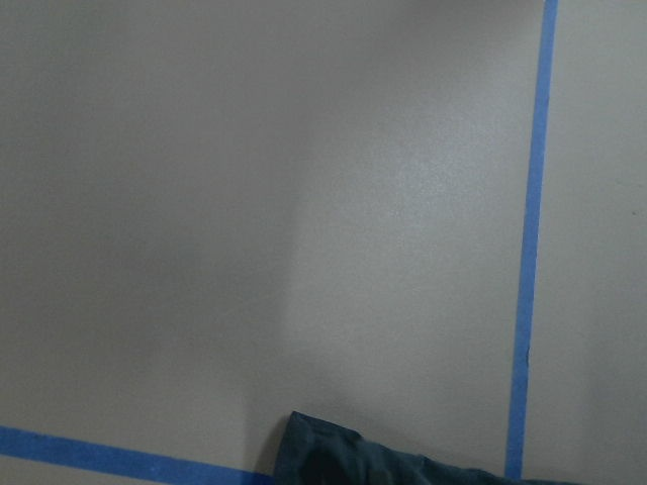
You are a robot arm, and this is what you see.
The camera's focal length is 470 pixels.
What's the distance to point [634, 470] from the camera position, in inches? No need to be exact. Estimated at 10 inches.
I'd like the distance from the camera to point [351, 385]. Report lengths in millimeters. I'd estimate 220 millimeters.
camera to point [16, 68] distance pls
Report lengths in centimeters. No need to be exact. 21 centimeters.
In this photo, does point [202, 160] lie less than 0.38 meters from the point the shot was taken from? Yes
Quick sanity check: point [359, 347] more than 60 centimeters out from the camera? No
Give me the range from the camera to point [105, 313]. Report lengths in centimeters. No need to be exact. Point [105, 313] sits about 20 centimeters away.
